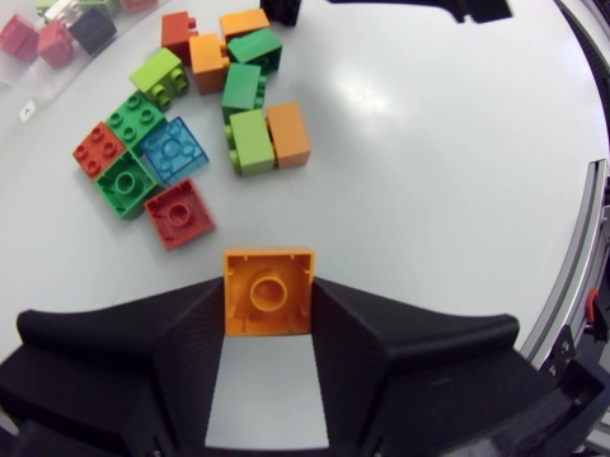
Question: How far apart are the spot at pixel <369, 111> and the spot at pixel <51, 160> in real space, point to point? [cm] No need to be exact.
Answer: 25

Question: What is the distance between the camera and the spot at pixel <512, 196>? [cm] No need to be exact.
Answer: 23

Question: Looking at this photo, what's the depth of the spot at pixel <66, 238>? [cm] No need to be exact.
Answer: 15

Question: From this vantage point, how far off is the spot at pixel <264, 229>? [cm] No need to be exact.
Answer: 18

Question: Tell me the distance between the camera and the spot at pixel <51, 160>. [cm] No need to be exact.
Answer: 15

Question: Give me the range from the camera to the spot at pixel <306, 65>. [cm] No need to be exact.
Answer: 19

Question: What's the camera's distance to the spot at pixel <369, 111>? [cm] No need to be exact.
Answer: 20

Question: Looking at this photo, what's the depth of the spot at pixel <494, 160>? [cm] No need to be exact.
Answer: 22

